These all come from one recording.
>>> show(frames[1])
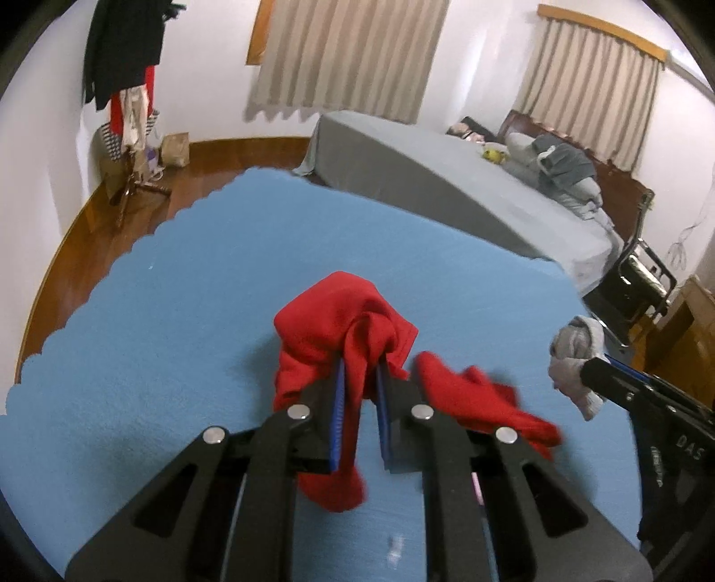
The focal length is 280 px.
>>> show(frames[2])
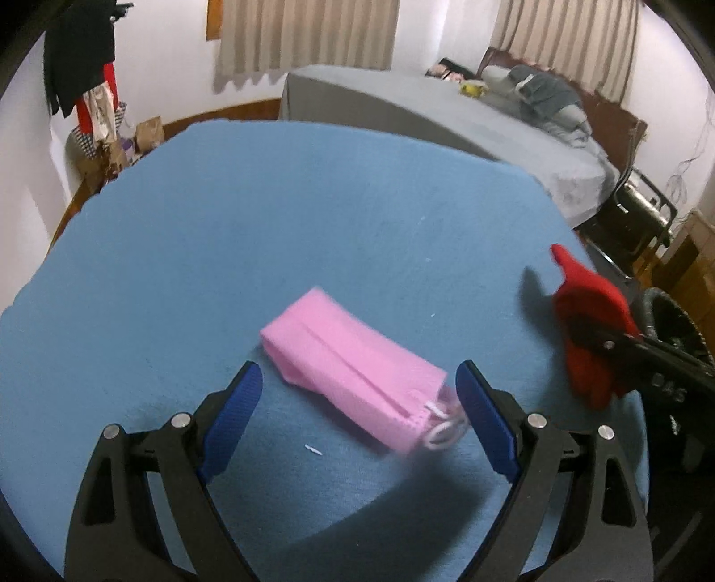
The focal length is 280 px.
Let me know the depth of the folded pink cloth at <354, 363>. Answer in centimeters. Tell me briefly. Estimated at 11 centimeters.
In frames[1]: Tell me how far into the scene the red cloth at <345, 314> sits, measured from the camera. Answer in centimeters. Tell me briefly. 13 centimeters.
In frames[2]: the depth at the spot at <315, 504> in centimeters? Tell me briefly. Roughly 8 centimeters from the viewpoint.
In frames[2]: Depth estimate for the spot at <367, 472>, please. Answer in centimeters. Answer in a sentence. I'd estimate 10 centimeters.
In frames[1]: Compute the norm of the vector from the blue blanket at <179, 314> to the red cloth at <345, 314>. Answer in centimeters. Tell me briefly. Estimated: 14 centimeters.
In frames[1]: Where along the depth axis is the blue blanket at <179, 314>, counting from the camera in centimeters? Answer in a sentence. It's about 18 centimeters away.
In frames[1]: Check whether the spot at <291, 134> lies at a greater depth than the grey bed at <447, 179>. Yes
